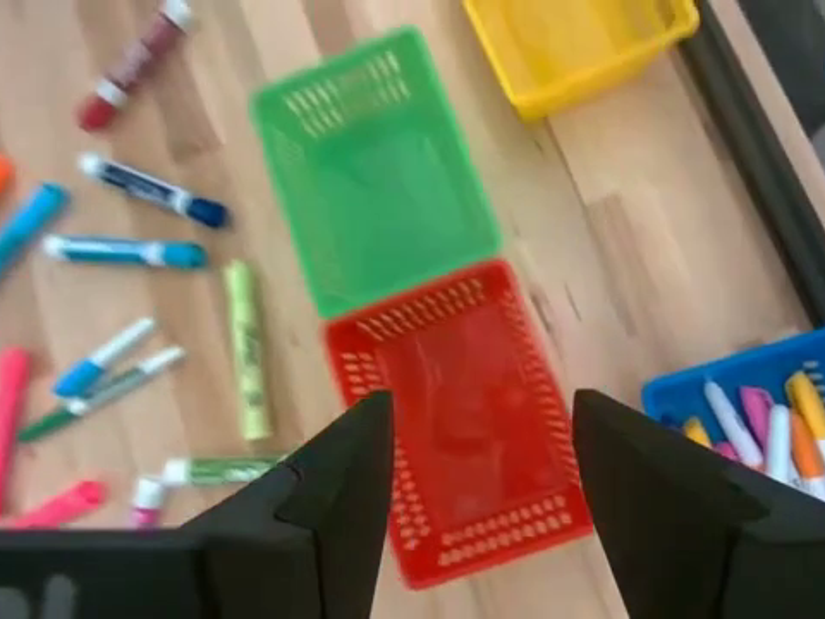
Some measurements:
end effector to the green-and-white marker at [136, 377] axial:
25.2 centimeters.
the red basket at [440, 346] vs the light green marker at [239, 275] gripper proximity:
The red basket.
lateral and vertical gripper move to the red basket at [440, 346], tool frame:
Left: 0.4 centimeters, then down: 9.2 centimeters.
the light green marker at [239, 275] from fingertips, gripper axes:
Left: 13.9 centimeters, then down: 5.3 centimeters, then forward: 26.4 centimeters.
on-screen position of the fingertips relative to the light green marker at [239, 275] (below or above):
Below.
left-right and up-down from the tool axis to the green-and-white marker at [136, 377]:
Left: 21.7 centimeters, then down: 12.4 centimeters.
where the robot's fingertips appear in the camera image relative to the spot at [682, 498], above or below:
Above.
